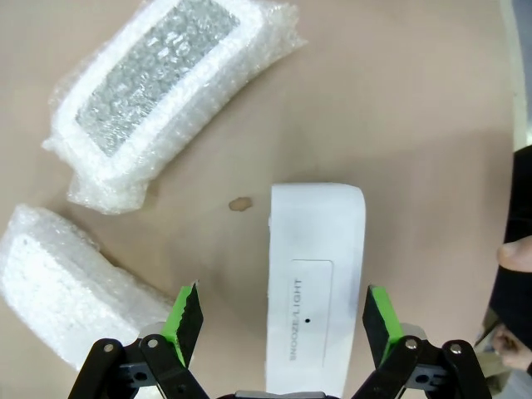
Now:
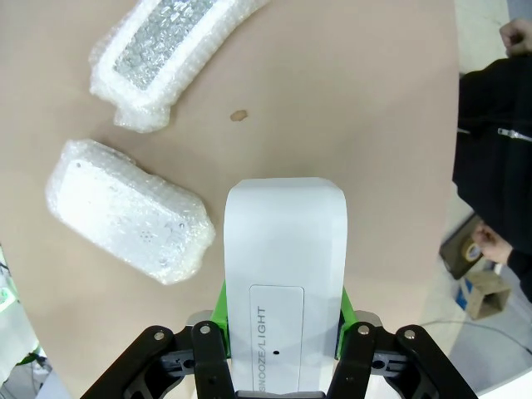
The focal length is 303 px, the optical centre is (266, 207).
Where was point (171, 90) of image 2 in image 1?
[147, 161]
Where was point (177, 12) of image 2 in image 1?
[167, 48]
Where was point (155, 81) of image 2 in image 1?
[125, 146]
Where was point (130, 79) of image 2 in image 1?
[94, 138]
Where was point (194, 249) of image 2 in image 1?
hidden
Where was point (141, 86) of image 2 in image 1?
[106, 151]
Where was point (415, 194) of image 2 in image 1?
[452, 311]
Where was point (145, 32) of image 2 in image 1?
[122, 71]
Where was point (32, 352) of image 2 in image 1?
out of view
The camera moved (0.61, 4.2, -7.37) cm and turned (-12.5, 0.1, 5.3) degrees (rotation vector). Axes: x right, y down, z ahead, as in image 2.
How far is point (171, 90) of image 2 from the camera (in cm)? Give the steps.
In image 1: (147, 161)
Lens distortion: too large to triangulate
Estimated depth ≈ 22.5 cm
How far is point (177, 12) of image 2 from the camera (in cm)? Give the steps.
In image 1: (167, 48)
Lens distortion: too large to triangulate
Estimated depth ≈ 20.0 cm
